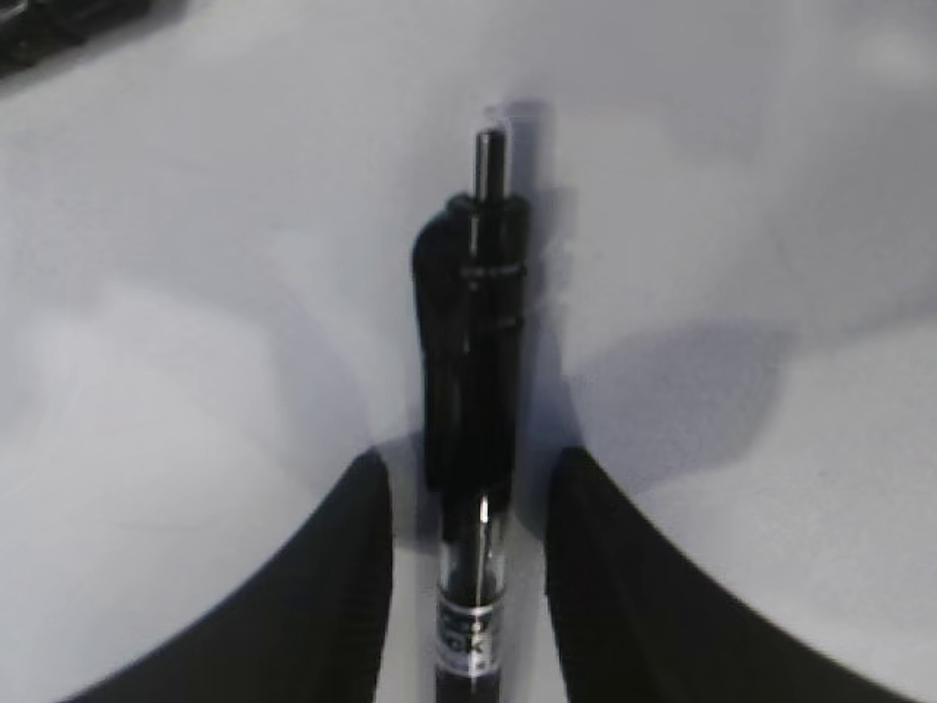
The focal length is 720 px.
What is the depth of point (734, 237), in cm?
9.9
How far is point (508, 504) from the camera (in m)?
0.112
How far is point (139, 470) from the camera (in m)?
0.123
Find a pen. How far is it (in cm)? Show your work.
Location: (476, 365)
Edges: (425, 411), (516, 417)
Apparent size = sqrt((516 - 425)**2 + (417 - 411)**2) = 91 px
Actual size ~ 1.3 cm
Distance = focal length * actual size / apparent size = 720 * 1.3 / 91 = 10.3 cm
